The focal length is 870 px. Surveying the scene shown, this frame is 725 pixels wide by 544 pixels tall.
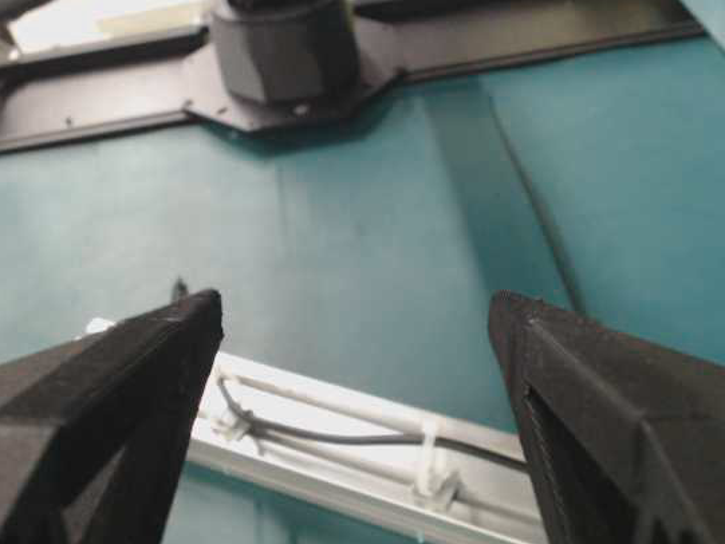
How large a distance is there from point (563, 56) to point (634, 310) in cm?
32.7

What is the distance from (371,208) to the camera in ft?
2.166

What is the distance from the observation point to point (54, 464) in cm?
9.3

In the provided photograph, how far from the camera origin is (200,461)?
497 mm

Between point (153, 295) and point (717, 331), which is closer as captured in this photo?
point (717, 331)

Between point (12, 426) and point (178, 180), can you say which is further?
point (178, 180)

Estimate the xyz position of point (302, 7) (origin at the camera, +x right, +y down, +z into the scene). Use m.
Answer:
(-0.050, -0.219, 0.722)

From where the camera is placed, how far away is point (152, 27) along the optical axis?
1.136 metres

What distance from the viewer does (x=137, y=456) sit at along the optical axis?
0.417 ft

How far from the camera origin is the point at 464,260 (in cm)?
60.4

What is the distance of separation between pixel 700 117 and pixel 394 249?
28.1 cm

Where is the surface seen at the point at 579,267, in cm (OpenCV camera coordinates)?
(14.6, -0.3, 58.7)

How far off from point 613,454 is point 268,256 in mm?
539

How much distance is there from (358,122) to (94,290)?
0.878 feet

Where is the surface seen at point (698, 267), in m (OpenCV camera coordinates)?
(0.221, -0.003, 0.574)

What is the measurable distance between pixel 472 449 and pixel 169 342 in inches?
13.44

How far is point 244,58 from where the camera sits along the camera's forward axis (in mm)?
742

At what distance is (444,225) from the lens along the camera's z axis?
635mm

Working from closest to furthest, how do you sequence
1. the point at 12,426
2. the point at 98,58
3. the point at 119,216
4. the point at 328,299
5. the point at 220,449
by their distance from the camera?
the point at 12,426 → the point at 220,449 → the point at 328,299 → the point at 119,216 → the point at 98,58

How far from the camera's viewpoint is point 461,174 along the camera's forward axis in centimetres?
67.8

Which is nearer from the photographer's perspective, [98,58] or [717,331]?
[717,331]

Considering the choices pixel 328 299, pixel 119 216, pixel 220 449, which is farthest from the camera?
pixel 119 216

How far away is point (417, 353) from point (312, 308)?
83 millimetres
